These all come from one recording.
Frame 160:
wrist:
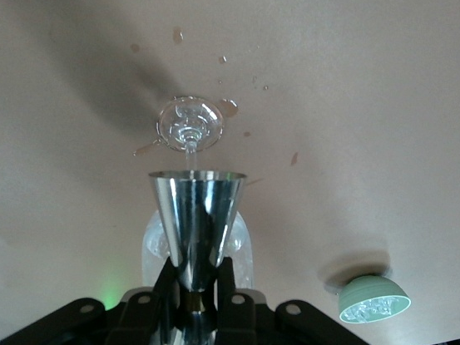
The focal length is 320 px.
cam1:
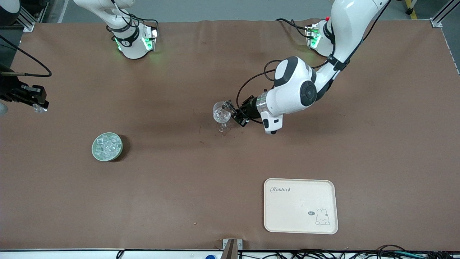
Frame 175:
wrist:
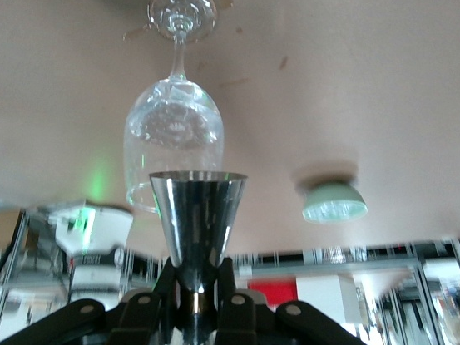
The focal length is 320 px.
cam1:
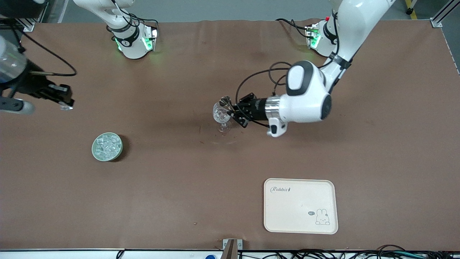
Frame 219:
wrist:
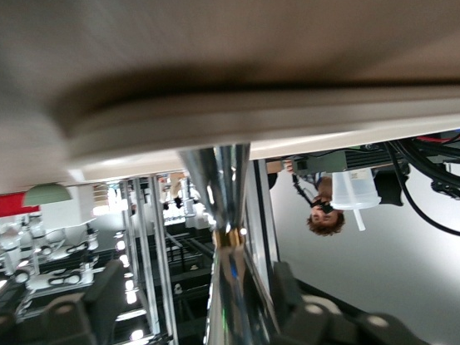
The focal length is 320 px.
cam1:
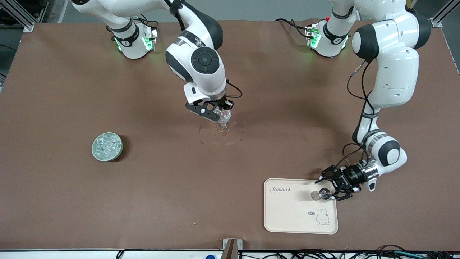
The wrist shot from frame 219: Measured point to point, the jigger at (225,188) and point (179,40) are 7.3 cm apart.
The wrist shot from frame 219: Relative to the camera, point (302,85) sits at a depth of 9.4 cm.
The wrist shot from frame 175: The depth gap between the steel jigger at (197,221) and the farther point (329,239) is 105.1 cm.
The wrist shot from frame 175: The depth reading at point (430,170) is 65.3 cm.
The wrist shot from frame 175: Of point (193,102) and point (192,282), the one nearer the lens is point (192,282).
